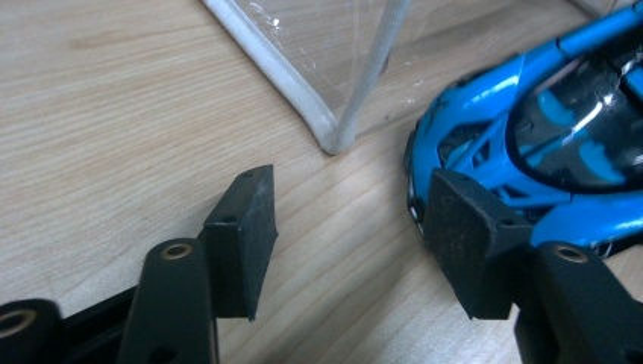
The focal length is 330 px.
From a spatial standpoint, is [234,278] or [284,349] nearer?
[234,278]

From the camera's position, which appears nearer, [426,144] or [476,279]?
[476,279]

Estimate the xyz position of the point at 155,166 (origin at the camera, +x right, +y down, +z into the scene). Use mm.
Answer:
(-57, -6, 113)

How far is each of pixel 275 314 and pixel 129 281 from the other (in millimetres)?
43

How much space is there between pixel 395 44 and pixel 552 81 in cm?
8.5

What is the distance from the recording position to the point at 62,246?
9.5 cm

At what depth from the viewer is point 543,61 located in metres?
0.11

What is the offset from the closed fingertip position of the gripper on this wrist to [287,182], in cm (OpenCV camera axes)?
(-2.2, -0.7, 0.6)

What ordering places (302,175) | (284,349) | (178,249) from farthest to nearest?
(302,175) → (284,349) → (178,249)

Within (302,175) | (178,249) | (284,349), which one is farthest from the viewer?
(302,175)

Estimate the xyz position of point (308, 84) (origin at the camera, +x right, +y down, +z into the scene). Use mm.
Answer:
(-6, -42, 140)

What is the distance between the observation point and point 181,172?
0.11 metres

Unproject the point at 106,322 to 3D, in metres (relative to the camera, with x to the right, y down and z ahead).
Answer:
(-0.039, 0.026, 0.060)

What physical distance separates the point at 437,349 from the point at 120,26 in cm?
17.7

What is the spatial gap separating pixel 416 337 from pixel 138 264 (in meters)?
0.09

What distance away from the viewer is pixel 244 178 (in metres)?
0.09

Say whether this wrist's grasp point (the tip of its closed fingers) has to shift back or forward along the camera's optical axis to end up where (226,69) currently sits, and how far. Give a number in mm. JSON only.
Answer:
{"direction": "forward", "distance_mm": 28}

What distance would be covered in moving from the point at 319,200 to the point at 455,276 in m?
0.05

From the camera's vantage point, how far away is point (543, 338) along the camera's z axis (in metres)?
0.06

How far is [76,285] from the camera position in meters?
0.09

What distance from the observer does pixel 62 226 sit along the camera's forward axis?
98 millimetres

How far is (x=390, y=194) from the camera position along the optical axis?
4.90 inches

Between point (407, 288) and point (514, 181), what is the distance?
47 mm

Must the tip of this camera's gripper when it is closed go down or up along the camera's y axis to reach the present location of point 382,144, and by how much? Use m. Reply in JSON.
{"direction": "up", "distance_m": 0.023}

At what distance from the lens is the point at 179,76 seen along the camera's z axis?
0.14 meters

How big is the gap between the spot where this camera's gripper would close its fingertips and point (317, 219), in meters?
0.01
